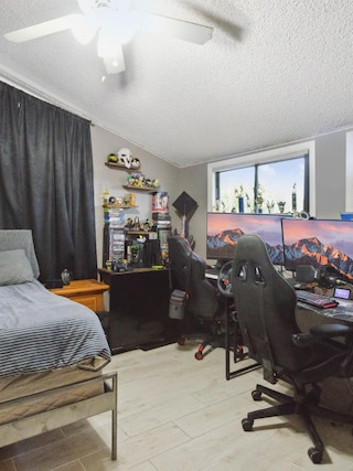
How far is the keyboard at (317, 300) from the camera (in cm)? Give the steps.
Opposite edges: (296, 294), (337, 305)
Actual size ≈ 28.3 cm
Size in the image = √((337 - 296)² + (305 - 294)²) = 42 px
Focal length ≈ 310 px
Depth = focal length × actual size / size in the image = 310 × 28.3 / 42 = 208.9 cm
